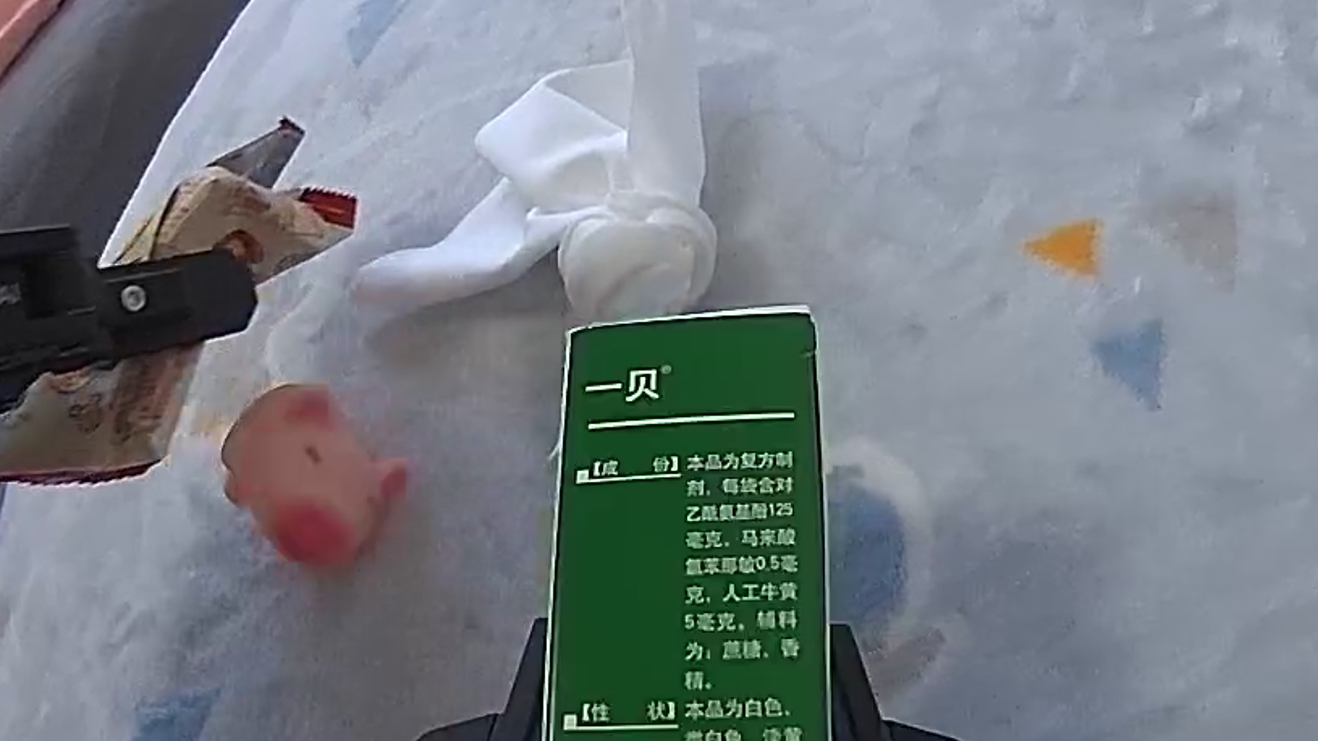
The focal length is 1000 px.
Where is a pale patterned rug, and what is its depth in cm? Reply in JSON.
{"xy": [1258, 292], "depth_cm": 16.0}
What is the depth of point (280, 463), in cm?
18.6
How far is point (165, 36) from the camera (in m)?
0.654
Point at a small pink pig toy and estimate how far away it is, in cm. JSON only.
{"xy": [312, 486], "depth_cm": 18.9}
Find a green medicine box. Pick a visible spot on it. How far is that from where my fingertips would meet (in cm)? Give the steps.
Where the fingertips would meet: at (702, 677), depth ≈ 12.9 cm
Green medicine box: at (692, 680), depth ≈ 9.5 cm
Forward = object depth - fingertip depth = 9.5 - 12.9 = -3.4 cm
Right of the fingertips ≈ -0.1 cm
Down from the fingertips ≈ -0.9 cm
Straight-line distance = √(forward² + right² + down²) = √((-3.4)² + (-0.1)² + (-0.9)²) = 3.5 cm
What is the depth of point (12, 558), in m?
0.267
